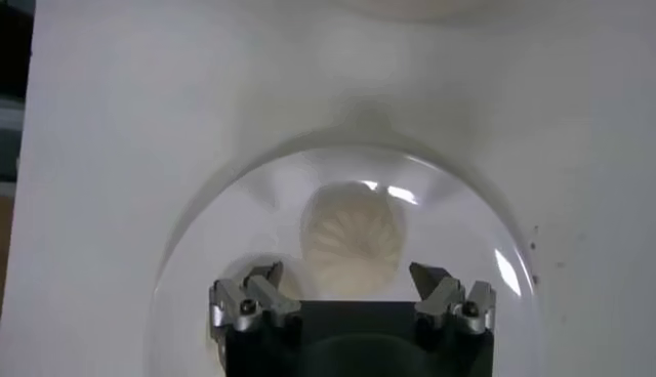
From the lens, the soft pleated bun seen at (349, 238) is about 28.5 centimeters away.
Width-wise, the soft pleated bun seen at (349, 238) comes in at 8.8 centimeters.
